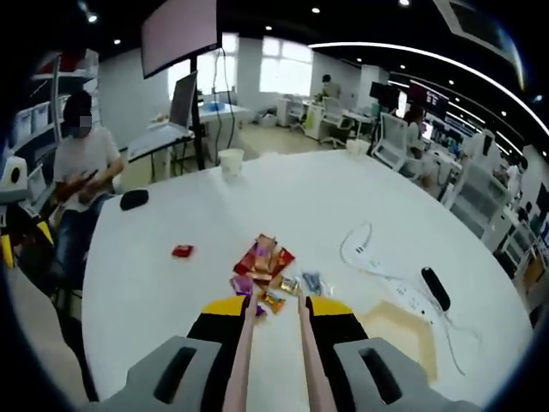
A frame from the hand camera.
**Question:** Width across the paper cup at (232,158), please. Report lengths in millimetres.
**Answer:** roughly 62mm

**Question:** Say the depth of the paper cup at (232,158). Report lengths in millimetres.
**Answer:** roughly 480mm

